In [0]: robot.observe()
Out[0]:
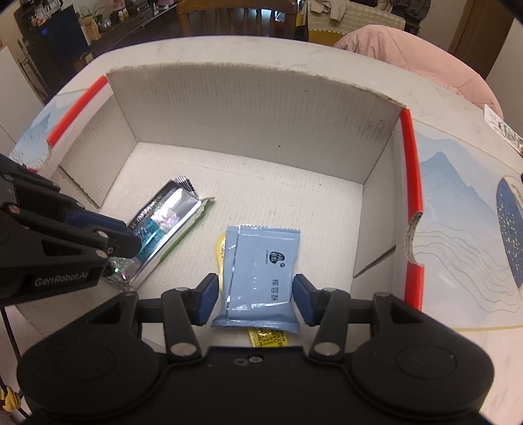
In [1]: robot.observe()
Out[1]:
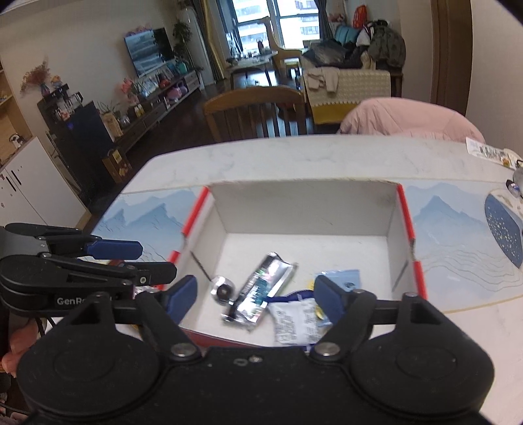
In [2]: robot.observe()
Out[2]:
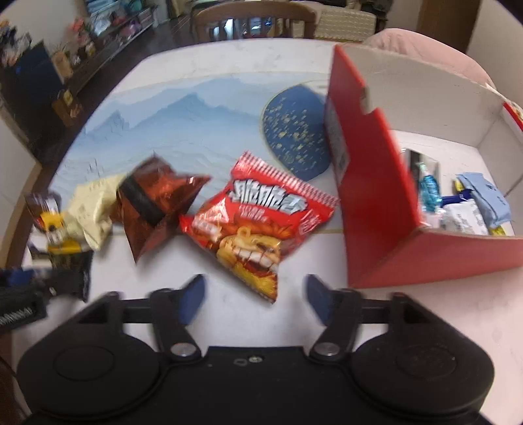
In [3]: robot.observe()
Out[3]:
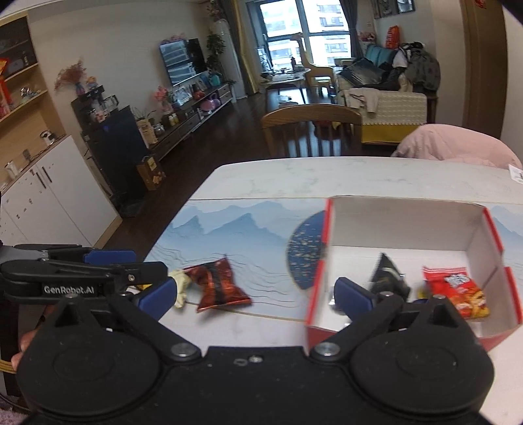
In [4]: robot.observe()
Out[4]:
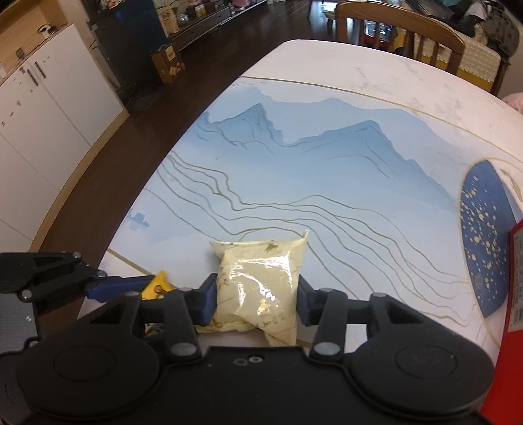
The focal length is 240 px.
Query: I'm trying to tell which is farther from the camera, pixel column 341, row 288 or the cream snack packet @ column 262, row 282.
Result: pixel column 341, row 288
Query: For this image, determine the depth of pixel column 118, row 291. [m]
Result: about 0.149 m
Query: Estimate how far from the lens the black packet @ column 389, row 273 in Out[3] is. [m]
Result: about 0.282 m
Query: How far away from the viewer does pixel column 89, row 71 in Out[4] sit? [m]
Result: about 1.123 m
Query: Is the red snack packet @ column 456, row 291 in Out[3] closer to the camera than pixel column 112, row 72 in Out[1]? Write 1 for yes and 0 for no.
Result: 1
